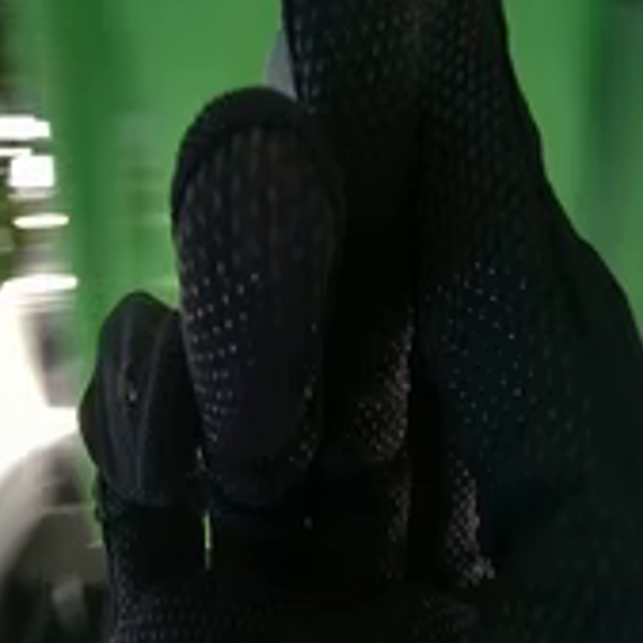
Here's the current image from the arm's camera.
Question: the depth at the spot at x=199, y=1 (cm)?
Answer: 111.1

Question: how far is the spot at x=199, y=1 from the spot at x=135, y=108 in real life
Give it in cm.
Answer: 24.8

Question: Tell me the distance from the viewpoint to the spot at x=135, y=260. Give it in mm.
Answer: 1234

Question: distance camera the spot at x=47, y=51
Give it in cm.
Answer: 110.0

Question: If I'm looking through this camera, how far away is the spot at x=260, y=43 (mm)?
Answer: 1146

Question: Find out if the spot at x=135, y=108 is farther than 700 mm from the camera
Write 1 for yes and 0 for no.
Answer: 1

